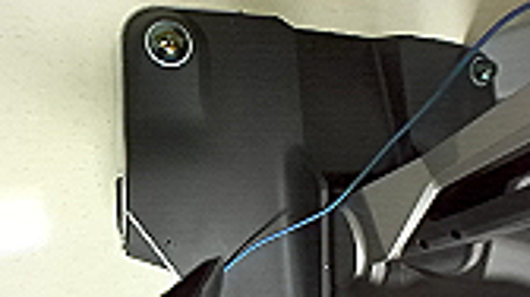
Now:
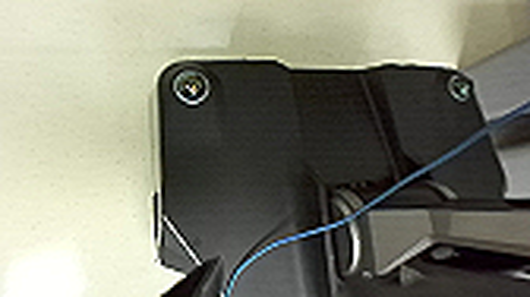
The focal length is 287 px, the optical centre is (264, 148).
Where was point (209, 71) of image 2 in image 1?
[193, 23]
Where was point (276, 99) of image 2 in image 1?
[275, 67]
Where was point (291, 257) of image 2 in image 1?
[281, 260]
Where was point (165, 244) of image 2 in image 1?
[130, 240]
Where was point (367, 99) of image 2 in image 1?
[377, 74]
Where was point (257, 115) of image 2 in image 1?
[250, 86]
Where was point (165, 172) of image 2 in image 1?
[131, 153]
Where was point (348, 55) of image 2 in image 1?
[353, 14]
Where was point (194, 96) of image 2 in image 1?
[171, 56]
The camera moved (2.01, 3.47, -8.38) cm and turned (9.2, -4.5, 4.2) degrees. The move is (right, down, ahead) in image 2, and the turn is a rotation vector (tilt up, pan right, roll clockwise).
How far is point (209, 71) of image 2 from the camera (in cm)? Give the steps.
Same point in image 1: (193, 23)
Lens distortion: small
With the camera's turn undone = (193, 23) rotated by (-9.2, 4.5, -4.2) degrees = (213, 80)
Parallax in y = 80 - 71 = 9 px, too small to triangulate
Depth by eye: about 46.6 cm
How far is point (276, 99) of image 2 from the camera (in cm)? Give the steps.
Same point in image 1: (275, 67)
Lens distortion: small
With the camera's turn undone = (275, 67) rotated by (-9.2, 4.5, -4.2) degrees = (293, 113)
Parallax in x = 293 - 276 = 17 px
Pixels from centre = 293 - 264 = 29 px
Depth = (focal length * move right - pixels from centre * move ahead) / parallax = (287 * 2.01 - 29 * (-8.38)) / 17 = (576.87 - (-243.02)) / 17 = 819.89 / 17 = 48.2 cm
